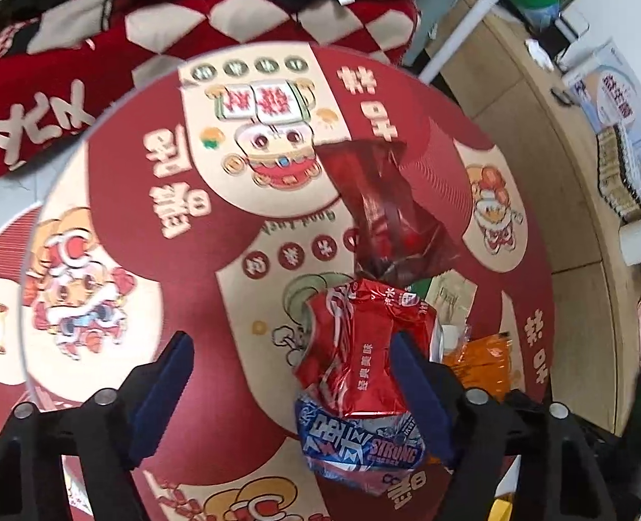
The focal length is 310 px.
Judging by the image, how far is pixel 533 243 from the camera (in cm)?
34.8

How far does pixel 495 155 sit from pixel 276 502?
0.455 m

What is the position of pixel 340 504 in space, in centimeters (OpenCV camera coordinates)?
(2.4, 21.4, 21.4)

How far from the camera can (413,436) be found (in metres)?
0.223

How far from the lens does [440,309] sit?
266 mm

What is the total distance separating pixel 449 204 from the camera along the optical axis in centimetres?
30.6

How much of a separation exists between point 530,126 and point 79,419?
81.9cm

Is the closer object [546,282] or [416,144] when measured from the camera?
[416,144]

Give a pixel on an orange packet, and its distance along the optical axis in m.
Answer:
[481, 360], 0.252 m

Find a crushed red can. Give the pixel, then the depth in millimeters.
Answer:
[358,349], 207 millimeters

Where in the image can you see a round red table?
(200, 237)

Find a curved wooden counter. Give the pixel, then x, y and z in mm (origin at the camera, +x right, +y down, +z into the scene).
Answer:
(542, 155), at (513, -229, 555)

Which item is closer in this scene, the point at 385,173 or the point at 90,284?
the point at 90,284

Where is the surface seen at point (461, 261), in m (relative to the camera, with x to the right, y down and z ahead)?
(0.144, 0.002, 0.297)

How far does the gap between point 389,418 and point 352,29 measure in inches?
28.55

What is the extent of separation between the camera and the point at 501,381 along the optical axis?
0.235 meters

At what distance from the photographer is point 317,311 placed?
0.625 feet

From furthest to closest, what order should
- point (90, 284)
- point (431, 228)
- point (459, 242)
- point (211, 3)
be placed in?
point (211, 3)
point (459, 242)
point (431, 228)
point (90, 284)

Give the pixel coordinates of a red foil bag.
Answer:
(388, 212)

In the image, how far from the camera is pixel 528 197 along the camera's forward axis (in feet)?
2.067

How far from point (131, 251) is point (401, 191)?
0.697 ft

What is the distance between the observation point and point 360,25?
55.8cm
